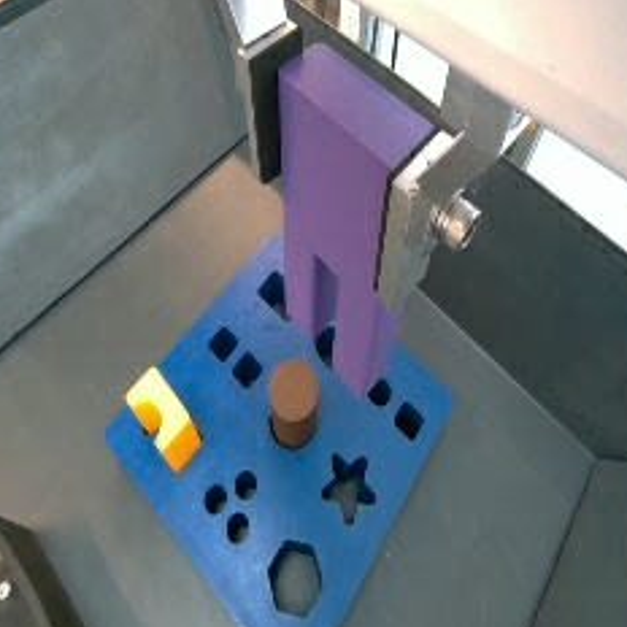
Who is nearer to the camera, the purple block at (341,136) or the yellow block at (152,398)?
The purple block
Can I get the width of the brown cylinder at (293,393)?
About 3.4 centimeters
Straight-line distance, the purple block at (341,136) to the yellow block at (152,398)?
About 26.8 centimeters
